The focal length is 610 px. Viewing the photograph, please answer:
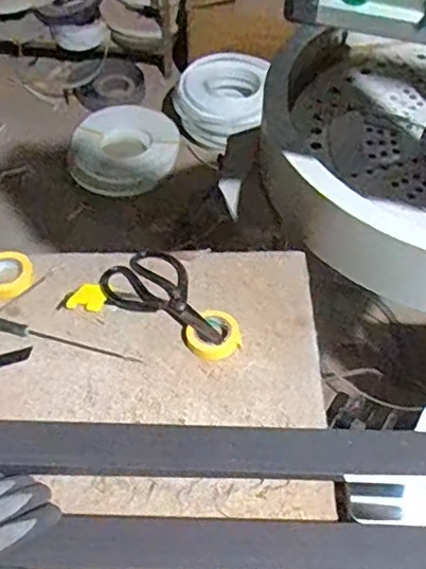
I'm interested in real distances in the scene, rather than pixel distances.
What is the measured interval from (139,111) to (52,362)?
5.675ft

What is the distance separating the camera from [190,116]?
2.37 m

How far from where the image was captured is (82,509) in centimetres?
60.5

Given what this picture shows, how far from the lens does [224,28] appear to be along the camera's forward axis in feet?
8.07

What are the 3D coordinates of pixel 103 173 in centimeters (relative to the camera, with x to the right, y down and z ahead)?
(-38.7, -38.5, 224.2)

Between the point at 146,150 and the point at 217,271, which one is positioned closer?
the point at 217,271

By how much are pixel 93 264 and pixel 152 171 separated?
1.57 meters

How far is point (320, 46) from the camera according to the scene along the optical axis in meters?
1.11

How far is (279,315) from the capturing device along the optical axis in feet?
2.50

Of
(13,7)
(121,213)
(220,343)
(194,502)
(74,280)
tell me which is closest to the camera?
(194,502)

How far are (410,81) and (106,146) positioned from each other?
4.729 feet

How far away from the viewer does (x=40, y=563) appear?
556 millimetres

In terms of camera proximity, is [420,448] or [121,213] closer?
[420,448]

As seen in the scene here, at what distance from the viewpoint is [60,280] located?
2.635 feet

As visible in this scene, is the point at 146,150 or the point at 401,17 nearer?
the point at 401,17

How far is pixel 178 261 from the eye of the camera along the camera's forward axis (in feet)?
2.73

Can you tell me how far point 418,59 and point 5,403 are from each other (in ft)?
2.93

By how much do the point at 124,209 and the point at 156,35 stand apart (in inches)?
30.20

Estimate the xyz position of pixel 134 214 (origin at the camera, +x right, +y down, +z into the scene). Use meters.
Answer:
(-0.280, -0.242, 2.230)

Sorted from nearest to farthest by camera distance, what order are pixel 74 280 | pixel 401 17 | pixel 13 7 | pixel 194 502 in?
pixel 401 17 → pixel 194 502 → pixel 74 280 → pixel 13 7

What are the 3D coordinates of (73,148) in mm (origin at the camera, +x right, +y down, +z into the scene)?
(-502, -481, 2303)

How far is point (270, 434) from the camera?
581 millimetres

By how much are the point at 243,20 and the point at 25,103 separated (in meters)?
0.89
